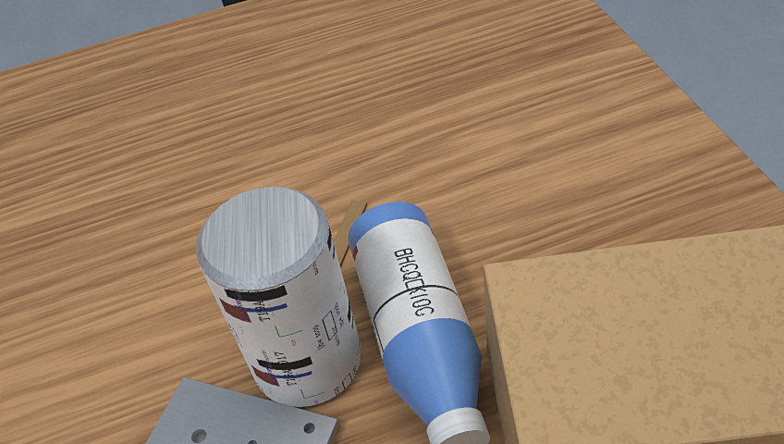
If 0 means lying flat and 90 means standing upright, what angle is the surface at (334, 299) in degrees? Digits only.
90

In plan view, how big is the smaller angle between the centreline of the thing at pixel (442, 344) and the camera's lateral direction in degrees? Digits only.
75

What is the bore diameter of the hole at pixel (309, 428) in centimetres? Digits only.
0.6

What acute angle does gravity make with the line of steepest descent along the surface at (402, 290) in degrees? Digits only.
77

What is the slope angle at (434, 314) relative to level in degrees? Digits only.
15

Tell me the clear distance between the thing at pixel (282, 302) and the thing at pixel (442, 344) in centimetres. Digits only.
0.9

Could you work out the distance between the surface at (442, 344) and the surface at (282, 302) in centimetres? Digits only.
9.0

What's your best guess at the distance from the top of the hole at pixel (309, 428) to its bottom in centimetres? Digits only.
0.7

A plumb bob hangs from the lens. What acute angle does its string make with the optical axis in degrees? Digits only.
42

